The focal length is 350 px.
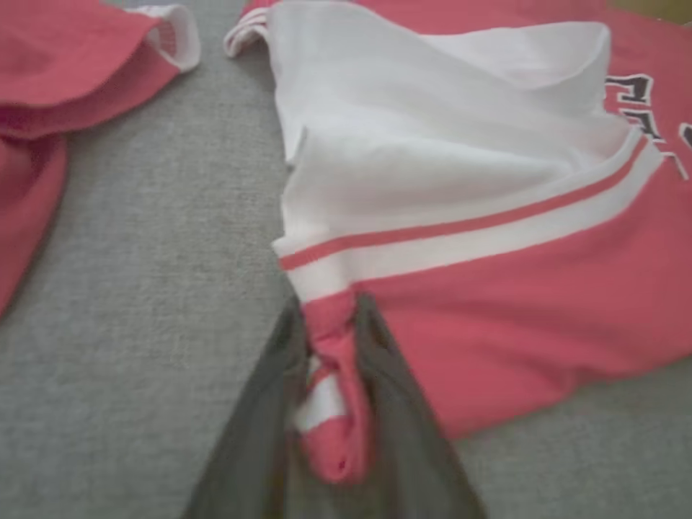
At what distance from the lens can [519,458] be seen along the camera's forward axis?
9.3 centimetres

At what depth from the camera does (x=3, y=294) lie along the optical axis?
0.078 metres

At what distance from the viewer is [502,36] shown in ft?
0.495

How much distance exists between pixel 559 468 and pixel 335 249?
86 mm

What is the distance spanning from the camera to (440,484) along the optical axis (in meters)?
0.055

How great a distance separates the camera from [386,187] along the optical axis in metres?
0.103

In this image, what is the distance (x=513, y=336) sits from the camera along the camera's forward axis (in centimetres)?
10.1

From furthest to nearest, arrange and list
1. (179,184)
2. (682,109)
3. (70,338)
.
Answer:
(682,109), (179,184), (70,338)

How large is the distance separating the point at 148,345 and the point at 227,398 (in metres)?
0.024

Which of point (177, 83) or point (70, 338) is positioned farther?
point (177, 83)

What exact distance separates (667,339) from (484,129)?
87 millimetres

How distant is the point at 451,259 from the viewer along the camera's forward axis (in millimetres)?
107

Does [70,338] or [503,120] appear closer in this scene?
[70,338]

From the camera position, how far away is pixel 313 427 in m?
0.077

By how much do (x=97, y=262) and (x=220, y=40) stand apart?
4.27 inches

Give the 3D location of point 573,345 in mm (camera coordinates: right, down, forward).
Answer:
(67, 25, 104)

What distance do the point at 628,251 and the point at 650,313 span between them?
22 millimetres

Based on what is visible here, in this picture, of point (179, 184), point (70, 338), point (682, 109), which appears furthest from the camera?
point (682, 109)

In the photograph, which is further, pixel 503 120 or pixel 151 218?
pixel 503 120

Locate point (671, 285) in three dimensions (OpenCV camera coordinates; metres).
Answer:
(0.108, 0.009, 0.117)

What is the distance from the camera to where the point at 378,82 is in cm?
11.9

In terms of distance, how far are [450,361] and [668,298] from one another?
0.262ft

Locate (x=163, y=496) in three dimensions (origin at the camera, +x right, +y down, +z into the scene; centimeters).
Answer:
(-4.1, 5.3, 7.3)
